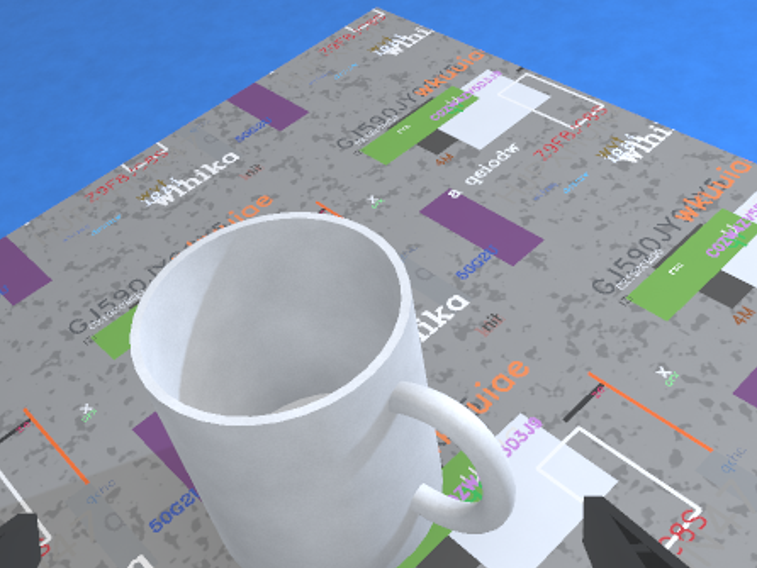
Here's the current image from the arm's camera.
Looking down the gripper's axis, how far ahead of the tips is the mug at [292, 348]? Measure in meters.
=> 0.194 meters from the fingertips.
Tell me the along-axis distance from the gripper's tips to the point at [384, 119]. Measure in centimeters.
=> About 36.9 centimeters along the axis.
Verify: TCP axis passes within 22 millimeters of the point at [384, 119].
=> nope
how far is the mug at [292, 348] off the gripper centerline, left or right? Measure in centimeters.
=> That's 1.6 centimeters left.
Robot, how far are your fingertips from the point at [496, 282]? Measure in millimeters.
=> 264 millimeters from the fingertips.
